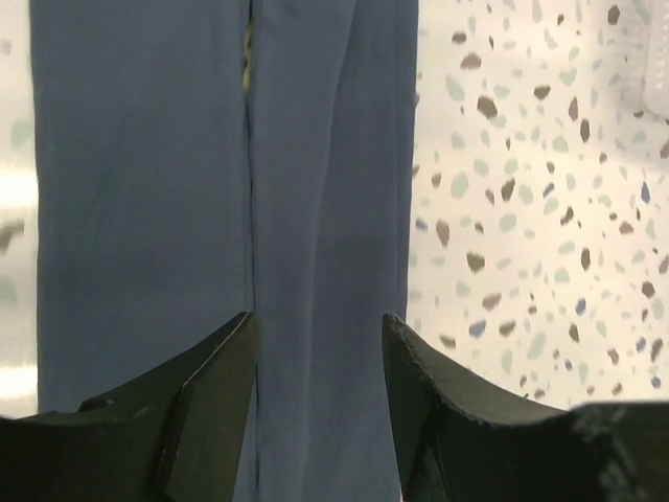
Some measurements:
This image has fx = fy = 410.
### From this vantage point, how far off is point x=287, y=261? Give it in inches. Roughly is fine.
11 in or so.

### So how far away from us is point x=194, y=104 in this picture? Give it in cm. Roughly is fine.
It's about 25 cm away.

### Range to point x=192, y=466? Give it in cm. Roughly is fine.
Roughly 8 cm from the viewpoint.

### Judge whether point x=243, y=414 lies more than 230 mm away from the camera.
Nope.

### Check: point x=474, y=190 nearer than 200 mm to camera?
Nope.

